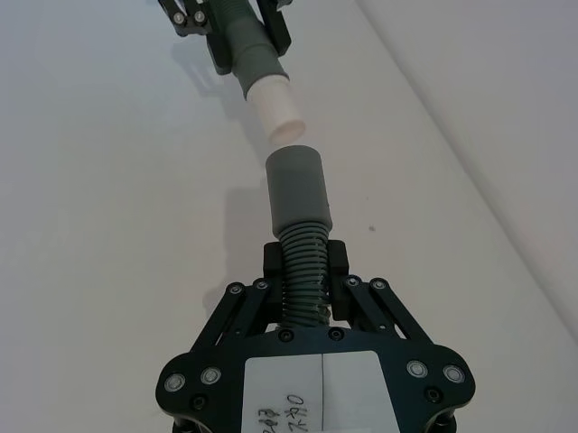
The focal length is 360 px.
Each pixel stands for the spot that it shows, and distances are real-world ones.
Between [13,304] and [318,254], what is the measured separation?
6.88 inches

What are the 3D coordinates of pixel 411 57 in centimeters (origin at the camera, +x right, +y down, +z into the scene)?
(14.5, -19.2, 42.4)

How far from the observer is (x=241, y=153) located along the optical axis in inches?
10.89

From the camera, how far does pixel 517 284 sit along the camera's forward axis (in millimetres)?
305

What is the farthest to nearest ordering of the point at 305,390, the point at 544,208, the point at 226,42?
the point at 544,208, the point at 226,42, the point at 305,390

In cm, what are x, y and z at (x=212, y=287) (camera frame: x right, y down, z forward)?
(-5.0, 4.6, 22.8)

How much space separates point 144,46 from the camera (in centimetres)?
29.8

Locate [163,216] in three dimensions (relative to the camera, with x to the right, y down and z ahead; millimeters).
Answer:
(-86, 0, 238)

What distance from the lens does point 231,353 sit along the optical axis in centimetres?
11.0

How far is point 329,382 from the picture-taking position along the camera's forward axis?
0.328ft

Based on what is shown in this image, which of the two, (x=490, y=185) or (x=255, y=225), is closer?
(x=255, y=225)

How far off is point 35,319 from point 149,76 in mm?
197

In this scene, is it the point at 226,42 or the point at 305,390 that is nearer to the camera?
the point at 305,390

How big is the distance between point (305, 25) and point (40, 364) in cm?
36.0

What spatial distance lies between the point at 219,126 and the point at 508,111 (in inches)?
11.42

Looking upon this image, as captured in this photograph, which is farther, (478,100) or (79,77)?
(478,100)

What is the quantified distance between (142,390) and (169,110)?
0.651ft

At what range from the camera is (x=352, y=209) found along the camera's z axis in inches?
11.35

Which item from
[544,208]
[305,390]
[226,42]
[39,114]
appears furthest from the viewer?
[544,208]

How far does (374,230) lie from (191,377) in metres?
0.210

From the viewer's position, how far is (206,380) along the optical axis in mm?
102

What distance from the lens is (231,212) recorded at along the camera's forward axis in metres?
0.252

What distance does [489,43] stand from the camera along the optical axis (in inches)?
14.02
